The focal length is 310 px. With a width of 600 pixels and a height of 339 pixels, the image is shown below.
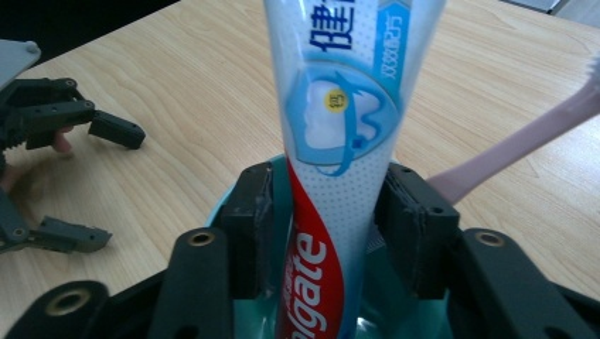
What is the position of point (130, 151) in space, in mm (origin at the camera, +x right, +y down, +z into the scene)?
(-149, -15, 271)

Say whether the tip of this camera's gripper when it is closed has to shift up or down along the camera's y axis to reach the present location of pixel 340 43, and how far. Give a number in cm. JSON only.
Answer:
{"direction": "up", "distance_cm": 3.4}

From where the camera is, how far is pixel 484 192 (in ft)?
0.702

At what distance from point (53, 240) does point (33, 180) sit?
0.113m

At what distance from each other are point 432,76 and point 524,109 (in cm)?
8.1

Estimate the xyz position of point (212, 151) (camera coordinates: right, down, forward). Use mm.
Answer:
(-73, -15, 261)

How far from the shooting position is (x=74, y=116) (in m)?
0.236

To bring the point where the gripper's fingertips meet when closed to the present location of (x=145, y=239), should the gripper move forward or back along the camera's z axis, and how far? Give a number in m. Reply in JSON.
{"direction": "forward", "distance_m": 0.107}

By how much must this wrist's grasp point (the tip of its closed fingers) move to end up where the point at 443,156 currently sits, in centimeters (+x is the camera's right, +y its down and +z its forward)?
(10.2, -1.7, 12.4)

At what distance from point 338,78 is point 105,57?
40.0 centimetres

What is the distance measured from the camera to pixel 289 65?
0.072m

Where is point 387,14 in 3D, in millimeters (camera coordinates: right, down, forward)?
(19, -33, 66)

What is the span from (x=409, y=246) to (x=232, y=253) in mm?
43

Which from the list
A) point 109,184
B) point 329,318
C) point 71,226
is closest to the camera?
point 329,318

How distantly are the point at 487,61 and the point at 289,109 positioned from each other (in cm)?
30.1

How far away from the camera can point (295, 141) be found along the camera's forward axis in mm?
76

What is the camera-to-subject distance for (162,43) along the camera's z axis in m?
0.372

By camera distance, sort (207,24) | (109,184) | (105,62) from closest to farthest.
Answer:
(109,184)
(105,62)
(207,24)

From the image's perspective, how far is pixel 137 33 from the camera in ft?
1.292

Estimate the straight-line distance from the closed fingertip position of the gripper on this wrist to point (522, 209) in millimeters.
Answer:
170

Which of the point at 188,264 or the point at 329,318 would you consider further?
the point at 329,318

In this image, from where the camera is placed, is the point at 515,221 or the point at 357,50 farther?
the point at 515,221

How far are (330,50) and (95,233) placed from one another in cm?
20.4

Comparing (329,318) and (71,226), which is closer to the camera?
(329,318)

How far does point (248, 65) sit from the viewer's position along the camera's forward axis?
328mm

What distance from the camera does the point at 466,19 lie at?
0.341 metres

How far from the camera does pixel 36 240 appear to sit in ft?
0.604
